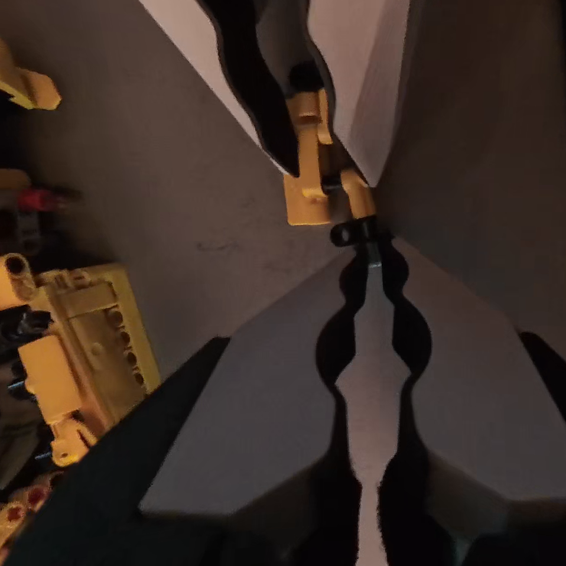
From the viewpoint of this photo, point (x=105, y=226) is 8 in away.
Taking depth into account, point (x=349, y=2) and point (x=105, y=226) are 5 in apart.
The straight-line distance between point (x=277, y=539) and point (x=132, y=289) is 6 in.
